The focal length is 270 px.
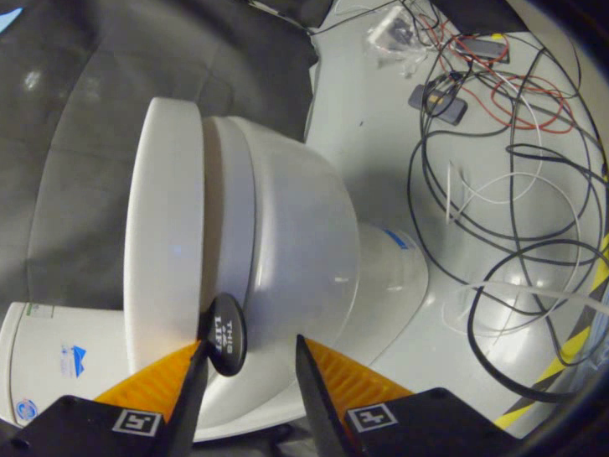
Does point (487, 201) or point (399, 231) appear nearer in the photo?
point (487, 201)

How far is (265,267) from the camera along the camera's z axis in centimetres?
15.3

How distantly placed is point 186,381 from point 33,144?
746 millimetres

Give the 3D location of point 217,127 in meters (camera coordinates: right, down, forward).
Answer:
(-0.059, -0.084, 0.176)

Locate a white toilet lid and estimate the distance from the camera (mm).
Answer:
(160, 225), 123 mm

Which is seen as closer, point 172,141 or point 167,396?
point 167,396

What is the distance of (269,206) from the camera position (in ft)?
0.526

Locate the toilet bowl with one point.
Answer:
(299, 233)

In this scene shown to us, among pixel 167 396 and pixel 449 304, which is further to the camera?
pixel 449 304

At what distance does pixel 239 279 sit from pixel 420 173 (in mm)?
451

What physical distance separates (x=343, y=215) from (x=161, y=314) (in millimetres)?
140

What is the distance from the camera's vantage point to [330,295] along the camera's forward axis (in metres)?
0.180

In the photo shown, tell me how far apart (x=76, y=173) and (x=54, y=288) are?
359 mm

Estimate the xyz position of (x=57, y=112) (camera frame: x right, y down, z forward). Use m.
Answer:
(-0.592, -0.350, 0.411)

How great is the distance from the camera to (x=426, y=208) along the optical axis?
46.3 centimetres

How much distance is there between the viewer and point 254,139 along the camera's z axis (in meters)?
0.181

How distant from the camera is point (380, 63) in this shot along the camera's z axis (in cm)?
57.9

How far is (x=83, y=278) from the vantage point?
536mm

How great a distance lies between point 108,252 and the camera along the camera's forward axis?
57.4cm
